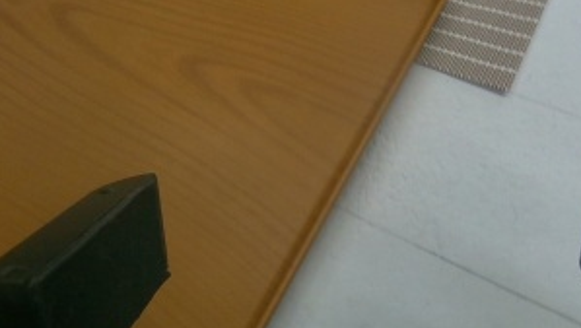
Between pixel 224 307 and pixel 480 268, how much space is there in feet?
0.342

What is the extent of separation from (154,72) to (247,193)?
0.091m

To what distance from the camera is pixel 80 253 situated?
0.066 meters

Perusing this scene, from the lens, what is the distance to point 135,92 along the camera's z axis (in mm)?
229

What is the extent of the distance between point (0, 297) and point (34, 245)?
0.011 meters

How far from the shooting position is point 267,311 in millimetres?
159

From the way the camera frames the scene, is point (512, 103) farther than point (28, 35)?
No

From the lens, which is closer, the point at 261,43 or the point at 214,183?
the point at 214,183

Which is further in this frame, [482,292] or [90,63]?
[90,63]

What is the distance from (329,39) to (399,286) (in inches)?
5.20

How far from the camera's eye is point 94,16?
0.854ft

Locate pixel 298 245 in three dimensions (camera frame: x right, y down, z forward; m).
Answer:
(0.004, 0.034, 0.177)

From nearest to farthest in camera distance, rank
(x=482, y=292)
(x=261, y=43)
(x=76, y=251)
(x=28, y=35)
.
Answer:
(x=76, y=251)
(x=482, y=292)
(x=261, y=43)
(x=28, y=35)

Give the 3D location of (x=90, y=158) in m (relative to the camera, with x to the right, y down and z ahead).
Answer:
(-0.096, -0.003, 0.215)

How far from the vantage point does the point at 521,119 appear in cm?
19.1

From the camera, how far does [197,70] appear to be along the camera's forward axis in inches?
9.03

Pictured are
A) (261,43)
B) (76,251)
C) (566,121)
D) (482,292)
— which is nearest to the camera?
(76,251)

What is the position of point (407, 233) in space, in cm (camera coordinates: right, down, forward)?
(5.0, 3.0, 17.6)

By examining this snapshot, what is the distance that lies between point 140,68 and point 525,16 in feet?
0.691

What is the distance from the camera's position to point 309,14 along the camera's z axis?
0.236 metres

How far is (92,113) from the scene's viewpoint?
0.746ft

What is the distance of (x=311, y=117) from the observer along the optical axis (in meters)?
0.205

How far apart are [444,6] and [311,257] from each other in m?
0.146
